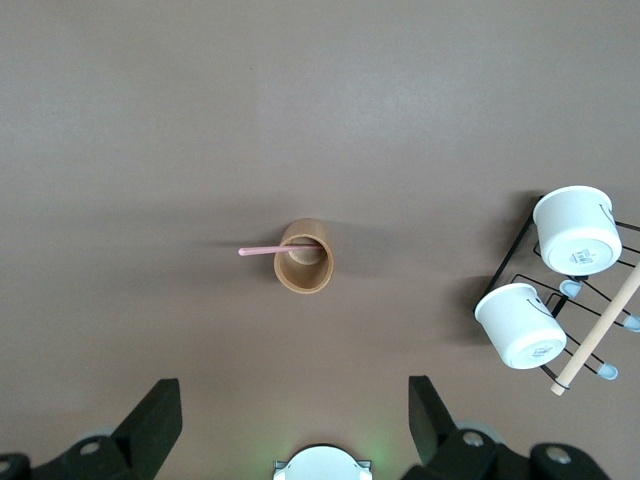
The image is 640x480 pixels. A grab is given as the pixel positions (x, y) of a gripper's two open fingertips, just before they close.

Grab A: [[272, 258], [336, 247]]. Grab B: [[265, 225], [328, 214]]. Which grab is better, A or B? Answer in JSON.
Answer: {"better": "A", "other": "slips"}

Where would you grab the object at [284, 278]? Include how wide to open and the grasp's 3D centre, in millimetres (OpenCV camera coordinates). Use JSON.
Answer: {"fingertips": [[274, 271], [335, 247]], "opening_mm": 90, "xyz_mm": [-24, 25, 518]}

